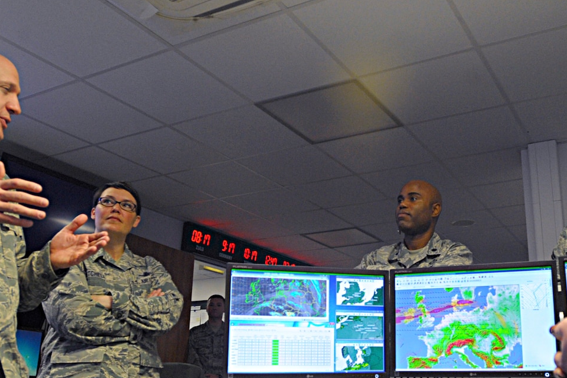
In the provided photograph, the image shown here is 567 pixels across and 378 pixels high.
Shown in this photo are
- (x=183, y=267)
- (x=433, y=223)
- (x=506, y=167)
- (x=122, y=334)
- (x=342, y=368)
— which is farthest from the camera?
(x=183, y=267)

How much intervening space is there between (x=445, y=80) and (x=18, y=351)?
2.63m

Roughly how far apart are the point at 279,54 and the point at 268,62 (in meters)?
0.10

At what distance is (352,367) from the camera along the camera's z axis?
63.9 inches

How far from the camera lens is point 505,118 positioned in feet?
12.1

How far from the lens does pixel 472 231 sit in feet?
20.1

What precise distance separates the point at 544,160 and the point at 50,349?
3.29 m

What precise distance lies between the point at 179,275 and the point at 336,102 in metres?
2.89

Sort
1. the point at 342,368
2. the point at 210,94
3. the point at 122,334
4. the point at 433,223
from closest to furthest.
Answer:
the point at 342,368
the point at 122,334
the point at 433,223
the point at 210,94

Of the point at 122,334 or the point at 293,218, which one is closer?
the point at 122,334

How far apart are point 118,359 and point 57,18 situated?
1.65 meters

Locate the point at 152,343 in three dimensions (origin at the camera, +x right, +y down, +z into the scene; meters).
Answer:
(-0.56, 0.68, 2.57)

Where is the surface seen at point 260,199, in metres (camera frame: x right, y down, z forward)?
(-0.19, 0.10, 5.39)

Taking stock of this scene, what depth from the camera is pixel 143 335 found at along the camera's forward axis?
99.4 inches

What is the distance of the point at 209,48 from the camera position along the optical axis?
3.14 meters

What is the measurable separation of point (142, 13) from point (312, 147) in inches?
70.9

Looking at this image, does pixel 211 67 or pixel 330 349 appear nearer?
pixel 330 349

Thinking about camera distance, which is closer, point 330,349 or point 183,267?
point 330,349

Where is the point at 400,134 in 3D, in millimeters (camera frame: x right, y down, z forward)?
(821, -377, 3991)

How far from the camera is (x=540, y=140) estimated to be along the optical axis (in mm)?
3965

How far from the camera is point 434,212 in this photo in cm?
290

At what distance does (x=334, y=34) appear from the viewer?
294 centimetres

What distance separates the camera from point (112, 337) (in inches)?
95.2
